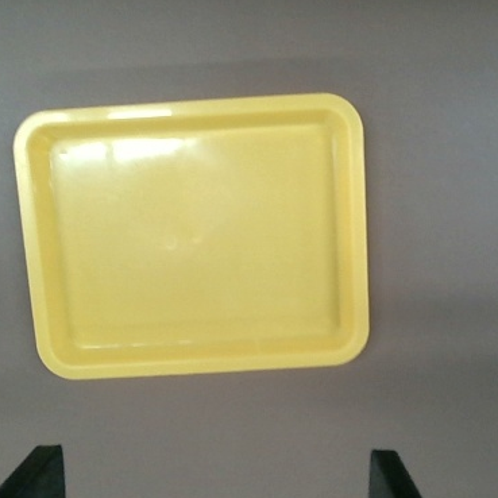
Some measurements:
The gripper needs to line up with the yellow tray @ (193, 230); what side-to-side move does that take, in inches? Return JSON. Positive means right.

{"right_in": -1.9}

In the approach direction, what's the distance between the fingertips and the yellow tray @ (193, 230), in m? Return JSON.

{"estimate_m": 0.379}

